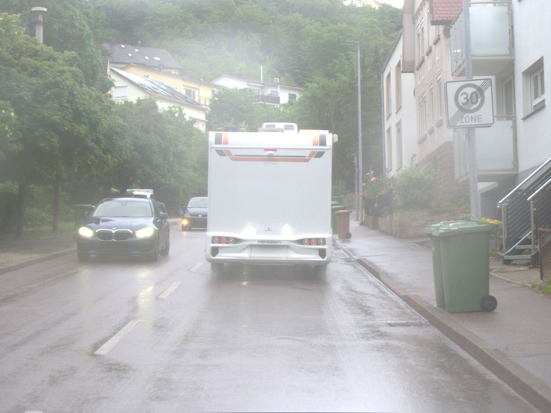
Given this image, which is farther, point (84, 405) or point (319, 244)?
point (319, 244)

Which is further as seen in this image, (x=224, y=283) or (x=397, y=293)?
(x=224, y=283)

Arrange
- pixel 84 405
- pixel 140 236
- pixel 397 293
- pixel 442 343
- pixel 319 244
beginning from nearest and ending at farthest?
pixel 84 405, pixel 442 343, pixel 397 293, pixel 319 244, pixel 140 236

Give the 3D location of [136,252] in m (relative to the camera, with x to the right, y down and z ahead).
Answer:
(-3.14, 1.02, 26.70)

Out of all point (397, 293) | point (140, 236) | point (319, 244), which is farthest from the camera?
point (140, 236)

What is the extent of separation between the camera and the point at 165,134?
5623 cm

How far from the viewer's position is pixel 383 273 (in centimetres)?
2197

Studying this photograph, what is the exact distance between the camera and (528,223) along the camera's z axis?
70.9ft

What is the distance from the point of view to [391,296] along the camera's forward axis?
17745 millimetres

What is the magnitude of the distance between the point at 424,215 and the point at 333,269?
52.0ft

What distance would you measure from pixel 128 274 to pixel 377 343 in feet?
35.3

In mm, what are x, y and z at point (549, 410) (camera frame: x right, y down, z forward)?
(1865, 1381, 8015)

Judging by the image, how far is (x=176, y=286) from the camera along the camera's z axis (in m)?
19.7

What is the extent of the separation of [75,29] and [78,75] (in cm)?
2843

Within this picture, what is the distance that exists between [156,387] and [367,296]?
8891 mm

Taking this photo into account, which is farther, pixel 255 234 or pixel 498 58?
pixel 498 58

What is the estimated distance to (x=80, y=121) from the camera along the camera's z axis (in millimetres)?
31056

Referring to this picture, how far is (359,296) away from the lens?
18.1m

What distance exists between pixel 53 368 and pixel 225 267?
10.4m

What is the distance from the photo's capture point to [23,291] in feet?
60.4

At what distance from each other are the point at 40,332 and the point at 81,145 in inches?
751

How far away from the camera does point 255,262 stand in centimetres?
2035

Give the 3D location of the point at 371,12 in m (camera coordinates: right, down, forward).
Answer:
(1.69, -3.40, 20.72)
